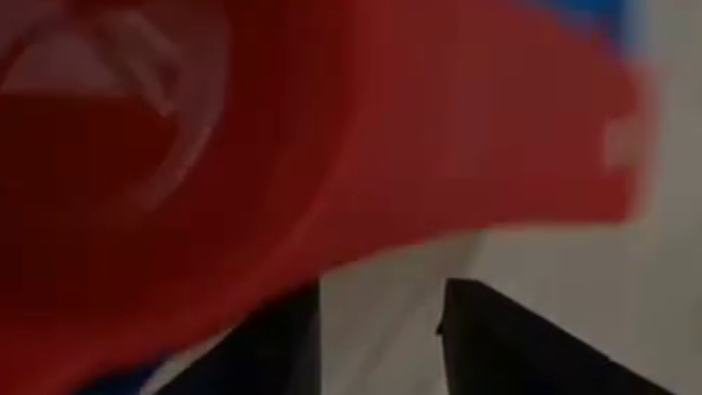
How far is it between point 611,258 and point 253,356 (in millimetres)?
134

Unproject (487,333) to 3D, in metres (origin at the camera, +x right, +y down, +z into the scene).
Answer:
(0.017, 0.017, 0.084)

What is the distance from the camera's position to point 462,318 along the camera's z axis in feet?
0.299

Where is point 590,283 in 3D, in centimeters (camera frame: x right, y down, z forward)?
(6.3, 2.3, 18.0)

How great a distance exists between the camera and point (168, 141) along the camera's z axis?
12.5cm

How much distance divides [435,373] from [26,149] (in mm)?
103

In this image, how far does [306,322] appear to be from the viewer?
8.6cm

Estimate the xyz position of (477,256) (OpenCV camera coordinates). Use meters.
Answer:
(0.030, 0.014, 0.166)

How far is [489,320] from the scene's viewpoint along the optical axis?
0.086 metres

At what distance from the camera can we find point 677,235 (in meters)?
0.192

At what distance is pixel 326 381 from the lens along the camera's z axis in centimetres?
15.2

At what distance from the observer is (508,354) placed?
7.8cm

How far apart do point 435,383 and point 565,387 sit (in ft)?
0.321

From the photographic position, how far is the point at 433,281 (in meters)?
0.161

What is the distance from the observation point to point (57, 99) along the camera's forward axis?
12.0cm

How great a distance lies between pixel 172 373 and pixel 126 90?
0.186 ft

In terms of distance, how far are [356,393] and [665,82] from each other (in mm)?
117
